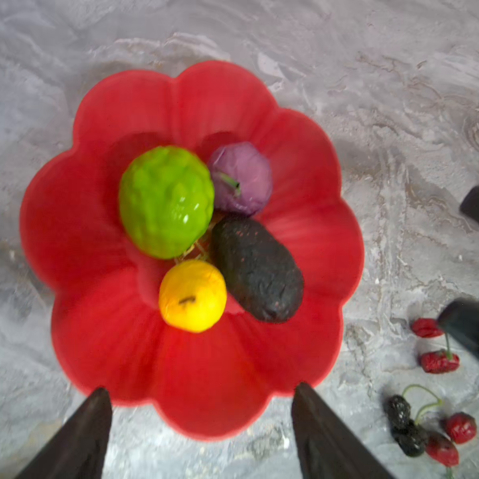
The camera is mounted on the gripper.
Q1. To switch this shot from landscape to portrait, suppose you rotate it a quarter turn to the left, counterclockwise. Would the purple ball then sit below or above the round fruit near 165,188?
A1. Above.

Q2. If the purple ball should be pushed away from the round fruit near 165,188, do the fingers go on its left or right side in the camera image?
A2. Left.

